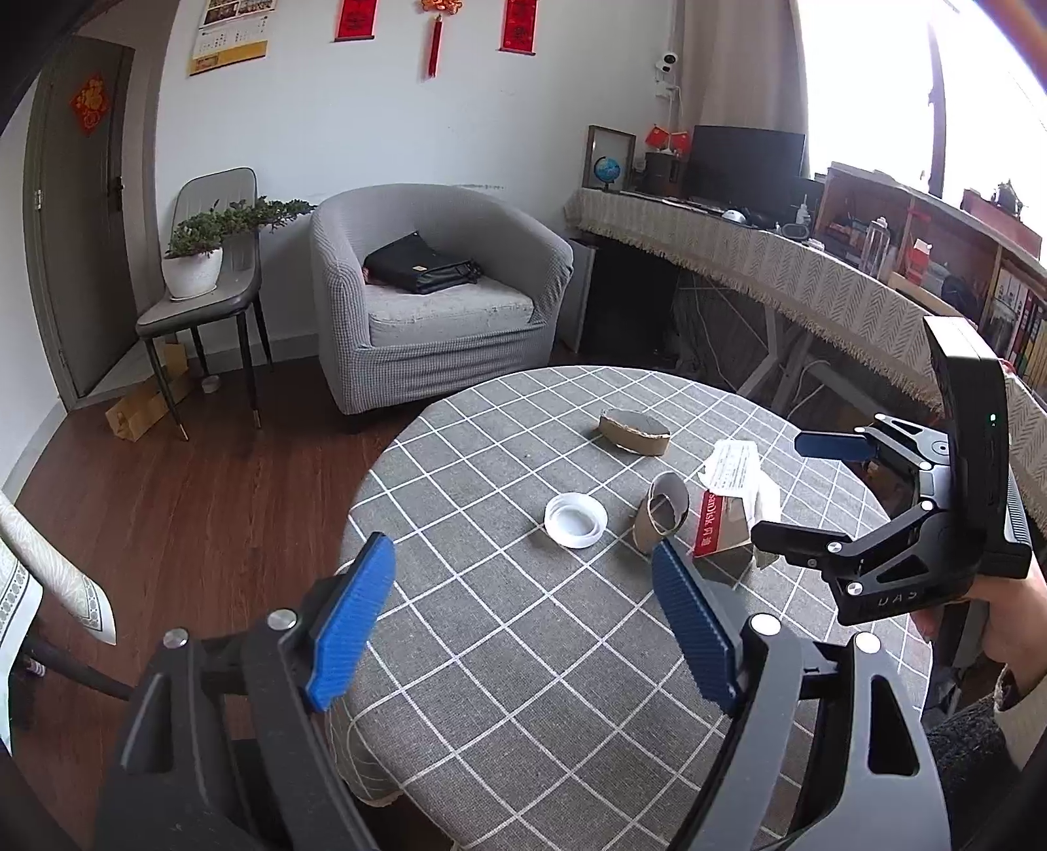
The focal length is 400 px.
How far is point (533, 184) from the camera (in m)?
1.42
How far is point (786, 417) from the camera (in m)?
1.10
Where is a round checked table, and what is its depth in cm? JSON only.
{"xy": [524, 655], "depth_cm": 18.1}
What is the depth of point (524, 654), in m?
0.18
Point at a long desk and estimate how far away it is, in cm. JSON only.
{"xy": [818, 282], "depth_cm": 67.9}
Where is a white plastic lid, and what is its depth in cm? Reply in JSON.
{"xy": [574, 519], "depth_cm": 25.9}
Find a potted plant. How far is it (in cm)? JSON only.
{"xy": [197, 262], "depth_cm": 82.1}
